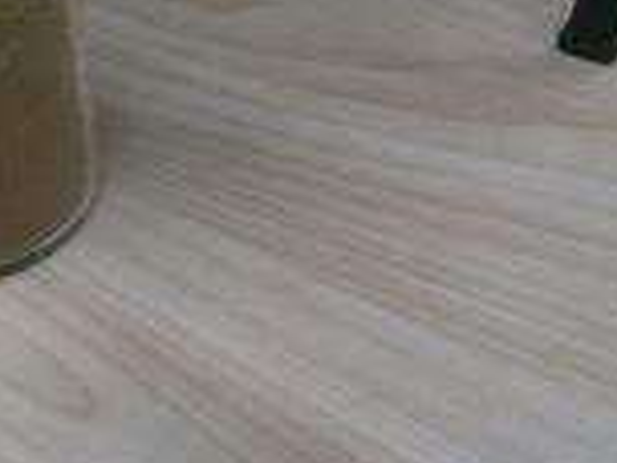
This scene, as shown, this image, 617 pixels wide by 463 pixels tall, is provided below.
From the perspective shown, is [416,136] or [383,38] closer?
[416,136]

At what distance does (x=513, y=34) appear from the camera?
0.743 feet

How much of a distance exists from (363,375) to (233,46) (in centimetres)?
10.2

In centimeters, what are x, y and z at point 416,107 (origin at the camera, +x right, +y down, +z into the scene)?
(2.3, -2.7, 20.2)

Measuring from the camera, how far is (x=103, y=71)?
20.6 cm

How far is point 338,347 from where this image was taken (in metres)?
0.149

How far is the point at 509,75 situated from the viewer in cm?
21.3

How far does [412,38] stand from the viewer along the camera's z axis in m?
0.223

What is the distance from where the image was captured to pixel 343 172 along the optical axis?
0.602ft

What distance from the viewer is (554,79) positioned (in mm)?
214

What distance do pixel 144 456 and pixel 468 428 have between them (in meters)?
0.051

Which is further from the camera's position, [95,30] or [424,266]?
[95,30]

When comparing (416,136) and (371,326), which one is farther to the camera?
(416,136)

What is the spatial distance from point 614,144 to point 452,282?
0.189 feet

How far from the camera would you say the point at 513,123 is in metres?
0.199

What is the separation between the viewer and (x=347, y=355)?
0.486 ft

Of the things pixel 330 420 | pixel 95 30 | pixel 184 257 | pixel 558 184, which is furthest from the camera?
pixel 95 30

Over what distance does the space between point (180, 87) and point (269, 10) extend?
0.131 ft

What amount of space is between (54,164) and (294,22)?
93mm

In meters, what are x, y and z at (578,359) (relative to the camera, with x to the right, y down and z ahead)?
(0.044, 0.022, 0.152)

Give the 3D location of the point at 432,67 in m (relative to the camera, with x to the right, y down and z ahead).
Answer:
(0.028, -0.038, 0.215)

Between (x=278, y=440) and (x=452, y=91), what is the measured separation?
0.103 m

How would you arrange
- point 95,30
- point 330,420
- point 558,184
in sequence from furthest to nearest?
point 95,30 > point 558,184 > point 330,420
